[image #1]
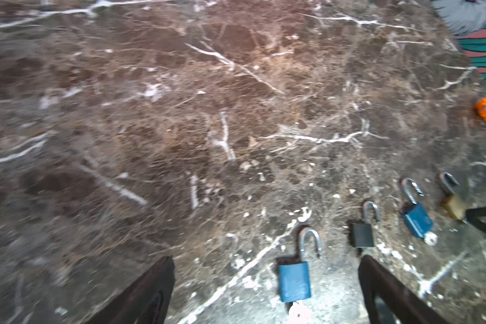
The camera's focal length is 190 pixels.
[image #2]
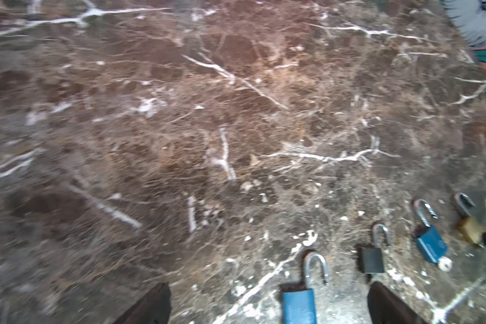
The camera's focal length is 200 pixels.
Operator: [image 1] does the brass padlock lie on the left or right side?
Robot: right
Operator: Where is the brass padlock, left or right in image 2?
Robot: right
